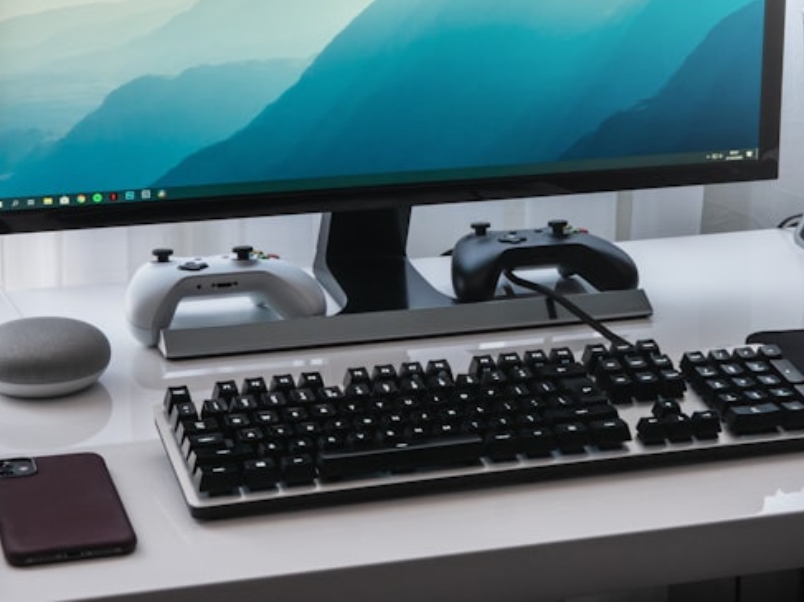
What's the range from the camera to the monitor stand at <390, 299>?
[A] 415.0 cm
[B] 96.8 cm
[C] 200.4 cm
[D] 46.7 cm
C

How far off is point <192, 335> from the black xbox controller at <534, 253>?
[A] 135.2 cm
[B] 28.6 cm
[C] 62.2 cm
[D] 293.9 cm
B

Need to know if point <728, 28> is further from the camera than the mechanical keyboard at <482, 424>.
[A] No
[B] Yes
B

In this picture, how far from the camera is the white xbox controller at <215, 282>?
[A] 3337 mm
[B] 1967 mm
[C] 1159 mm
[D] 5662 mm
B

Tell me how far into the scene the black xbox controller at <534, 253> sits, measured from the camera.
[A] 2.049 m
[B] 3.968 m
A

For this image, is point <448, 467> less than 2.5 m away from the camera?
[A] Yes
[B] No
A

